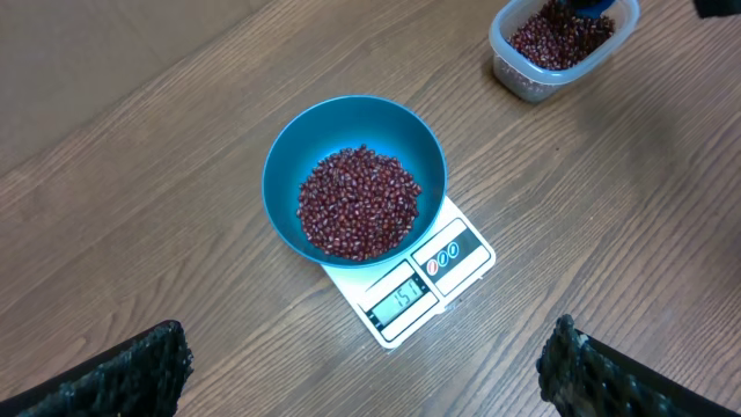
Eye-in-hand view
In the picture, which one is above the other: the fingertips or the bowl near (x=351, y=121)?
The bowl near (x=351, y=121) appears above the fingertips in the picture.
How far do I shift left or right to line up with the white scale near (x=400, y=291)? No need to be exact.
Roughly 3 centimetres to the right.
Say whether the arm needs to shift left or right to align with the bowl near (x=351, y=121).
I'd say left.
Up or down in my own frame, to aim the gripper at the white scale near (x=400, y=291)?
Shift down.
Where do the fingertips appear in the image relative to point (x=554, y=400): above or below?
The fingertips appear above point (x=554, y=400) in the image.
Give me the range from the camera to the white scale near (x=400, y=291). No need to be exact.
It's 39 centimetres away.
